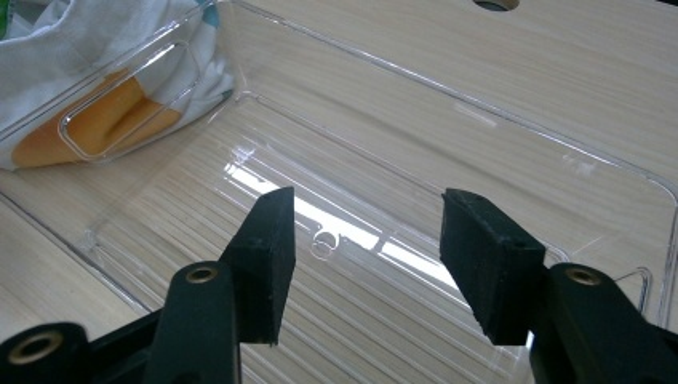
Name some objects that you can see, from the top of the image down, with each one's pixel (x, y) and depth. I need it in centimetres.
white and orange cloth: [56, 106], 17.7 cm
clear plastic tray: [368, 146], 25.0 cm

